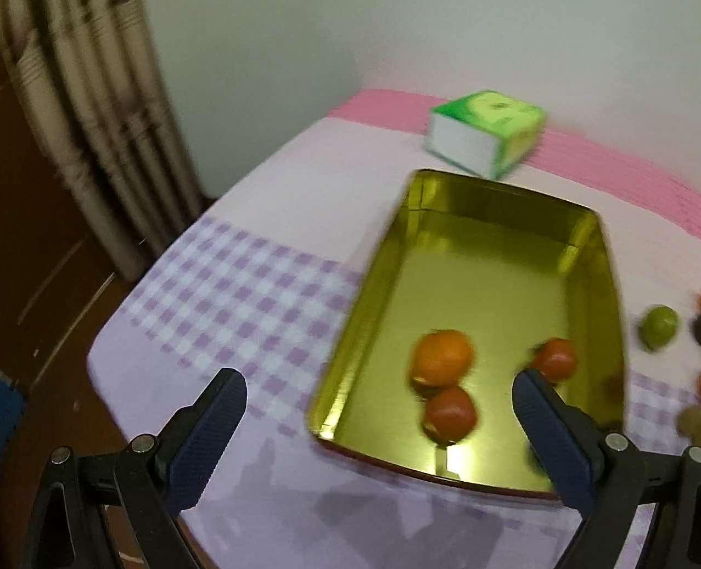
The distance from the camera to point (239, 134) is 80.5 centimetres.
From point (321, 120) to point (239, 134) it is 44.9 centimetres.
In this photo, of point (306, 387) and point (310, 198), the one closer to the camera is point (306, 387).
Point (321, 120) has a depth from the camera of 46.6 centimetres.
When point (562, 24) and point (399, 509) are compared by distance to the camera, the closer is point (399, 509).
Seen from the camera, point (221, 189) lies at a depth of 104.0 centimetres.
The estimated distance from point (399, 509) to point (310, 198) is 29.4 centimetres.
